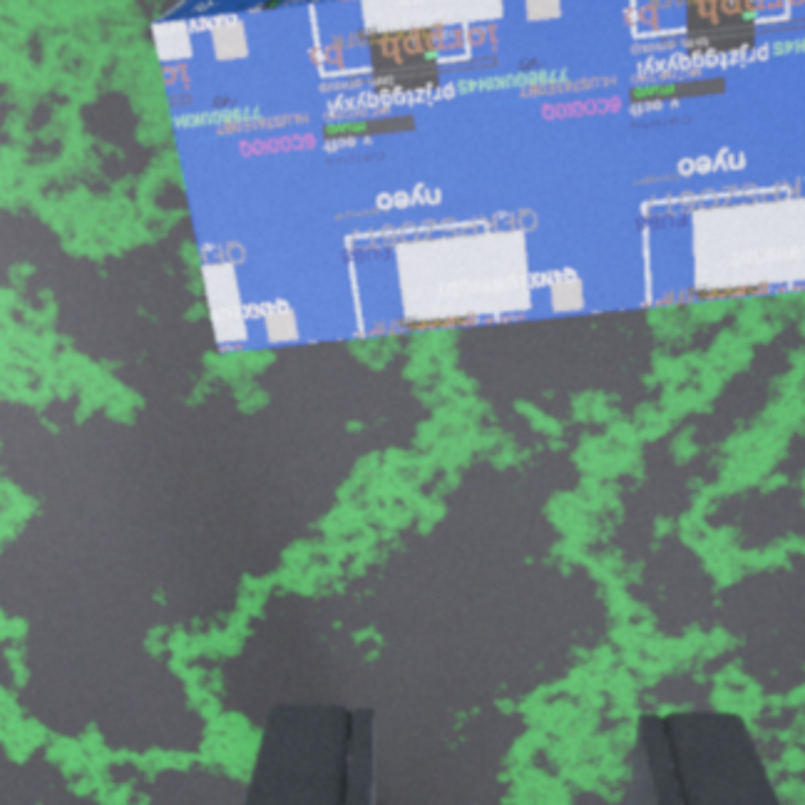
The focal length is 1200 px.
the surface at (371, 88) relative to gripper: 2.6 cm to the left, then 0.6 cm up, then 28.3 cm forward
lateral gap from the fingertips to the box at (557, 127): 3.5 cm to the right
gap fingertips the surface at (366, 378): 37.8 cm
forward distance from the fingertips along the tool axis to the box: 28.2 cm
